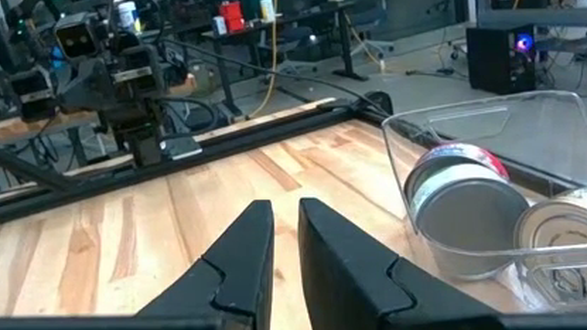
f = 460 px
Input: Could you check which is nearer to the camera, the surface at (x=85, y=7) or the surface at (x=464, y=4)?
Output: the surface at (x=85, y=7)
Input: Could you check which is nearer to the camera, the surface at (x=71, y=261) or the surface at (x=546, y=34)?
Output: the surface at (x=71, y=261)
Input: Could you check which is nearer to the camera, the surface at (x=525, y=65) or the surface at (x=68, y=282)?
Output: the surface at (x=68, y=282)
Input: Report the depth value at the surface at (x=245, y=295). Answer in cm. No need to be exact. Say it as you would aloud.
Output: six centimetres
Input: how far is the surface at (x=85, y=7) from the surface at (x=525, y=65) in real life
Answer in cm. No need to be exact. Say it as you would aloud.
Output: three hundred fifty-five centimetres
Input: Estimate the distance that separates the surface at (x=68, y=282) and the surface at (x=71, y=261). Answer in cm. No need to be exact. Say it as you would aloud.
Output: five centimetres
